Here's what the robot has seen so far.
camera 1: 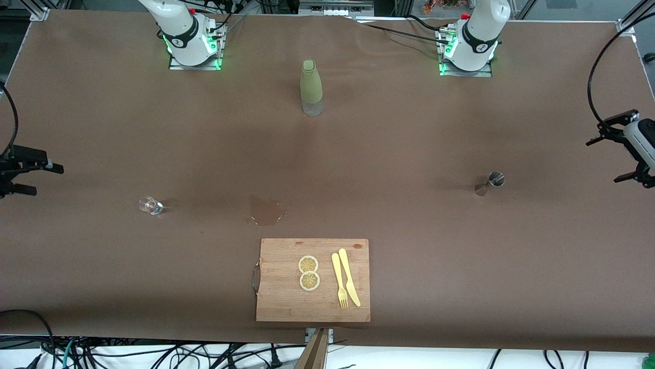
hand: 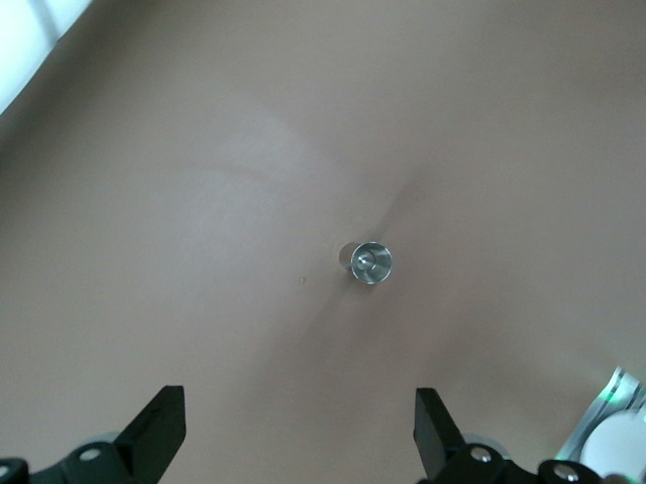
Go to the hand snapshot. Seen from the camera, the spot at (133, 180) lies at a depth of 51.4 cm.
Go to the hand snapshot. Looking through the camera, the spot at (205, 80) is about 51.9 cm away.
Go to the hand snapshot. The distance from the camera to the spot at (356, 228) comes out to 55.3 cm.
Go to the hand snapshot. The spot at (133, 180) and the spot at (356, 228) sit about 30.6 cm from each other.
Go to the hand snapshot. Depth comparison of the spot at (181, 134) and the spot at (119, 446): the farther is the spot at (181, 134).
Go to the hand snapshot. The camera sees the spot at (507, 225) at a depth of 57.9 cm.
